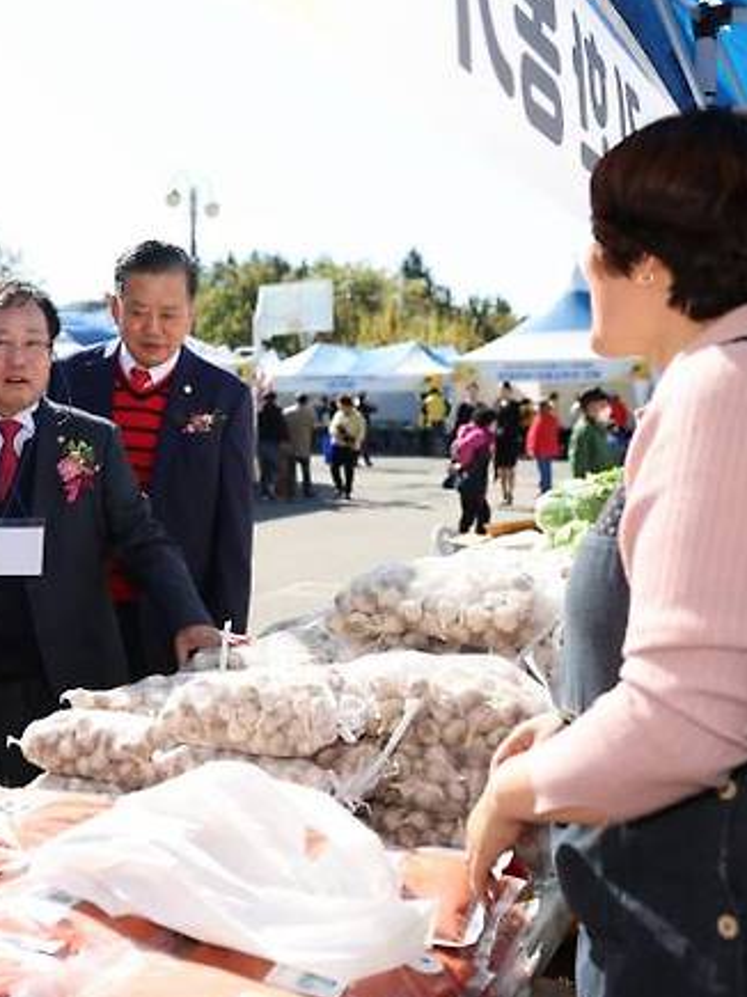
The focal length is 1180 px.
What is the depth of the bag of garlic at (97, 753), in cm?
190.2
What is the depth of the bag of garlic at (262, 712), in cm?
180.1
